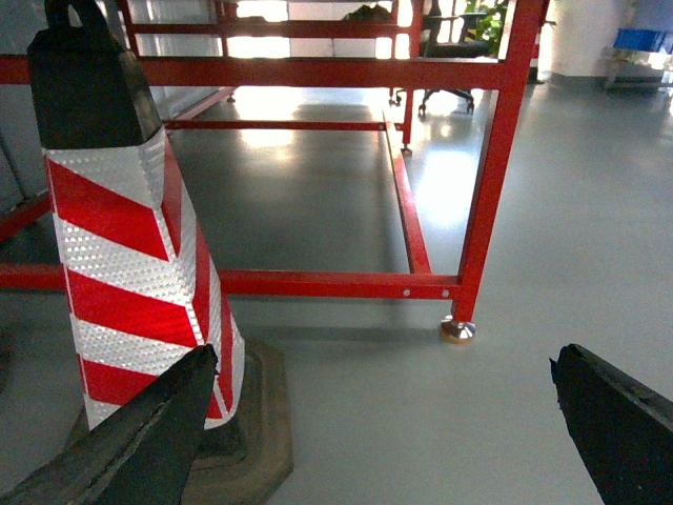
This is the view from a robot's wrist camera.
Query: Next, the distance between the spot at pixel 487,78 and the spot at pixel 260,473. Measure in cm. A rough figure will do. Digits only.
Result: 69
Query: For this image, determine the depth of the spot at pixel 176,444. Measure in cm. A rough figure will do. Digits only.
Result: 8
Query: Hey, which is nearer the camera, the spot at pixel 448,330 or the spot at pixel 260,473?
Result: spot at pixel 260,473
Query: Which has more distance from the camera: the spot at pixel 487,78 or the spot at pixel 165,318?
Result: spot at pixel 487,78
Query: Can you measure the spot at pixel 530,42 to the spot at pixel 176,444 (cm)? A rough figure will do. Digits only.
Result: 70
Query: Is distance camera to the spot at pixel 530,42 smaller than 26 cm? True or false?
Result: False
Query: The spot at pixel 408,386 is how far from the camera (cm)? A rough figure will do. Digits only.
Result: 81
Query: How far is the spot at pixel 448,330 from the spot at pixel 408,386 (cm)? A rough figure will do. Digits only.
Result: 18
